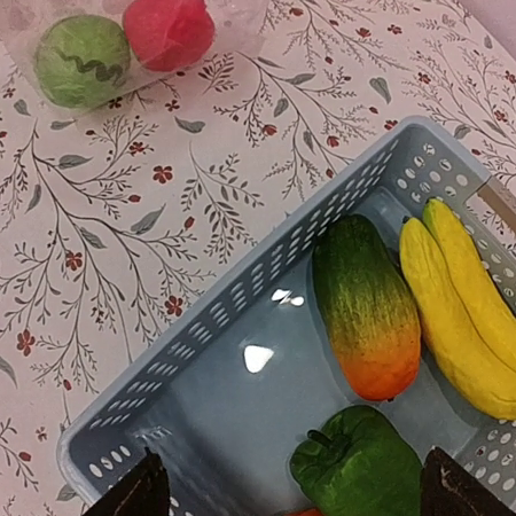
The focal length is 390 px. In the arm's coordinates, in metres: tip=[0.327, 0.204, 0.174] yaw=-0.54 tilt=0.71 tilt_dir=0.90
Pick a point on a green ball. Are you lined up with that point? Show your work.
Green ball: at (81, 56)
Going straight down, the gripper lands at: (266, 414)
Gap right in the image ≈ -0.135 m
Gap up in the image ≈ 0.234 m
Image right, in the arm's axes = (cos(yaw), sin(yaw)) = (cos(-0.54), sin(-0.54)) = (0.858, -0.514)
Image up, in the arm's axes = (-sin(yaw), cos(yaw)) = (0.514, 0.858)
Move = gap right × image right + gap up × image up = -0.135 × (0.858, -0.514) + 0.234 × (0.514, 0.858) = (0.004, 0.270) m
New position = tip + move = (0.327, 0.204) + (0.004, 0.270) = (0.331, 0.474) m
Length of the move = √(0.004² + 0.270²) = 0.270 m
Lined up (within 0.02 m)? 0.270 ≥ 0.02, so no
